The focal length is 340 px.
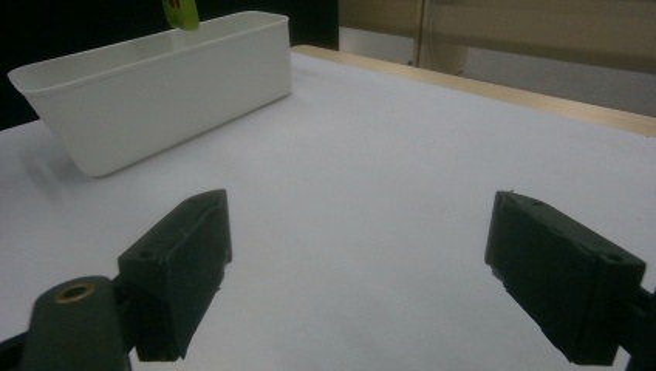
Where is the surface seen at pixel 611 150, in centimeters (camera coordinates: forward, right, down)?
(29.7, 25.3, -3.1)

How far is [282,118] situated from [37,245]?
0.259 metres

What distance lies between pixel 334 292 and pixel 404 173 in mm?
135

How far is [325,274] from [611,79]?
2.402m

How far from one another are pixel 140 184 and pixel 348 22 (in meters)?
1.924

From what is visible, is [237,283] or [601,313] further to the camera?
[237,283]

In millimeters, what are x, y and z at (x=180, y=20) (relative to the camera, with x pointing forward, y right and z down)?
(327, -144, -161)

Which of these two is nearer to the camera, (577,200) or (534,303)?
(534,303)

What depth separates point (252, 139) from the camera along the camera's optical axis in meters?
0.371

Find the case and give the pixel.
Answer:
(181, 14)

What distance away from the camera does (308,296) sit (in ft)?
0.692

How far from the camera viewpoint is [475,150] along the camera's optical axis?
0.320 m

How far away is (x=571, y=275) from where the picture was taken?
70mm

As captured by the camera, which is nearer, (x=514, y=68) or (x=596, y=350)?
(x=596, y=350)

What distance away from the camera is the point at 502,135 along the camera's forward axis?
1.103 ft

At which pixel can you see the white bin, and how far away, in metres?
(161, 87), 0.329 metres

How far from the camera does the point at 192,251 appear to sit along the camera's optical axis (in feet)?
0.240

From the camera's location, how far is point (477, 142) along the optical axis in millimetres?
329

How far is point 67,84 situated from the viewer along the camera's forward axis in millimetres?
277
